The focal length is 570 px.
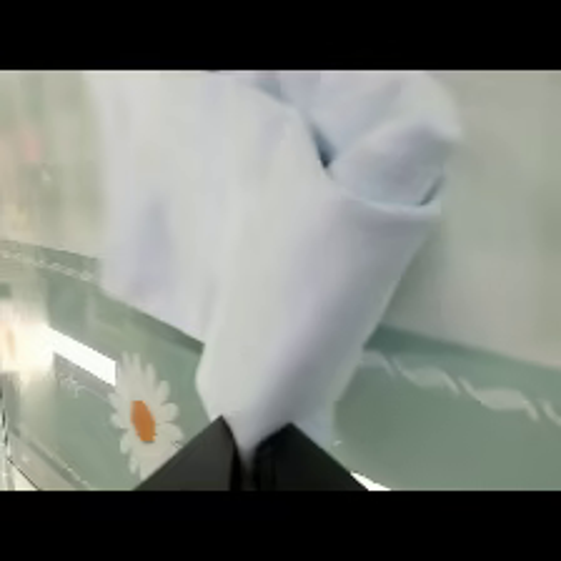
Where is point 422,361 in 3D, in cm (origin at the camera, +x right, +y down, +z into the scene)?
(8.4, 2.4, 27.1)

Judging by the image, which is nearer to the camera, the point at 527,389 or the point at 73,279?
the point at 527,389

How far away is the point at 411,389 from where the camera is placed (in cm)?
27.9

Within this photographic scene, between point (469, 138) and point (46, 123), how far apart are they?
0.428 meters

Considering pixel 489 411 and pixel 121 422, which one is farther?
pixel 121 422

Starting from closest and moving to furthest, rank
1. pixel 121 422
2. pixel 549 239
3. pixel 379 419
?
pixel 549 239 → pixel 379 419 → pixel 121 422

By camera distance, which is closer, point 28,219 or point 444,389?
point 444,389

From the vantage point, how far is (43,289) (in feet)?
2.031

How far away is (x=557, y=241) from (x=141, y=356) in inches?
13.31

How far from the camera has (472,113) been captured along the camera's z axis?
22.5 centimetres

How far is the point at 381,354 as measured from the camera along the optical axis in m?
0.289

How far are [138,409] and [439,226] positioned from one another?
1.079ft

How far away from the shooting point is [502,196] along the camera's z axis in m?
0.222

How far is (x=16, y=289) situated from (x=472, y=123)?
23.09 inches

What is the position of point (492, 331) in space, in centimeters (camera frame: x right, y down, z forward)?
(10.4, 0.8, 24.1)

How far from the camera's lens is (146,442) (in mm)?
496

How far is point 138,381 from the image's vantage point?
48.9 centimetres

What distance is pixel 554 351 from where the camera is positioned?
224mm

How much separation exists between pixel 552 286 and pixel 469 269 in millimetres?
33

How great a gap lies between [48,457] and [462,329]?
1.894 ft

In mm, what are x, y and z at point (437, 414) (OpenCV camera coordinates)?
(91, 48, 271)

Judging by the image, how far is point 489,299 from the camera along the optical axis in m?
0.238

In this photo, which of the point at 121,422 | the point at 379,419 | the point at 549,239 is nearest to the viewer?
the point at 549,239
